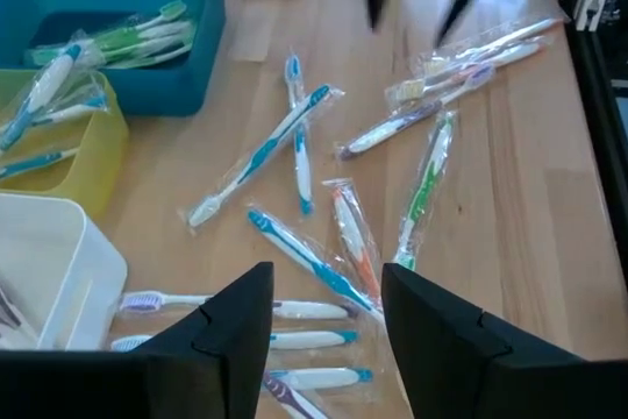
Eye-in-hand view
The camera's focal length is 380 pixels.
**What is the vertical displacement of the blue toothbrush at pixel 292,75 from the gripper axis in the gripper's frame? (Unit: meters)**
0.057 meters up

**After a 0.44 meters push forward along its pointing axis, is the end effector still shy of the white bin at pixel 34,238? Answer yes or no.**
No

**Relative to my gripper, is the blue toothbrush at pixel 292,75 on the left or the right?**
Left

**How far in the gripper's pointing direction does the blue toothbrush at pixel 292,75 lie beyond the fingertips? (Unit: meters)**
Approximately 0.323 meters

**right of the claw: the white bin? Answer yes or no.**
No

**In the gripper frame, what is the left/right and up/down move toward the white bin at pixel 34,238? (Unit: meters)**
0.227 meters left, 0.071 meters down

